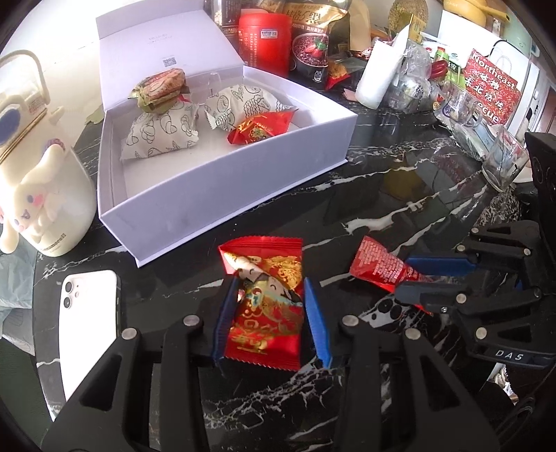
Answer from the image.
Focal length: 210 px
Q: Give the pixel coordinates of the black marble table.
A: <348, 216>
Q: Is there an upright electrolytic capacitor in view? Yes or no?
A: No.
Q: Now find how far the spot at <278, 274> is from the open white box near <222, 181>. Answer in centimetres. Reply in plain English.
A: About 7.2 cm apart.
